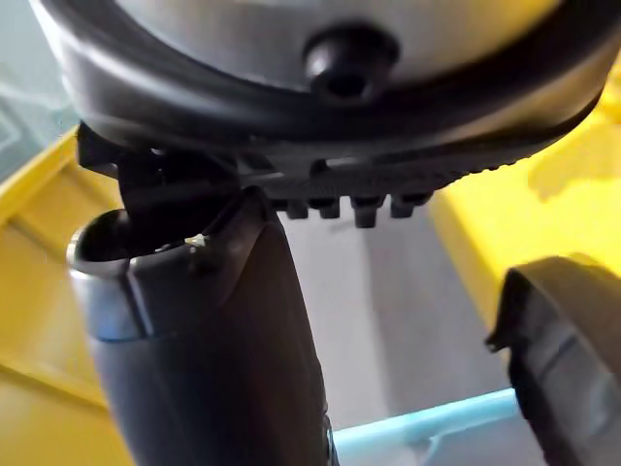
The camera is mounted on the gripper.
Input: i need the depth for the spot at pixel (591, 379)
Use millimeters. Roughly is fine. Format: JSON
Output: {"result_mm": 84}
Input: i need the depth for the spot at pixel (506, 62)
Use millimeters. Roughly is fine. Format: JSON
Output: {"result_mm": 52}
Input: i need the depth for the spot at pixel (387, 146)
Use millimeters. Roughly is fine. Format: JSON
Output: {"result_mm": 60}
Input: i need the depth for the spot at pixel (114, 219)
Use millimeters. Roughly is fine. Format: JSON
Output: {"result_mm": 70}
Input: i need the depth for the spot at pixel (280, 320)
Use millimeters. Roughly is fine. Format: JSON
Output: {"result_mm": 75}
Input: i need the depth for the spot at pixel (566, 317)
Use millimeters. Roughly is fine. Format: JSON
Output: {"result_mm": 90}
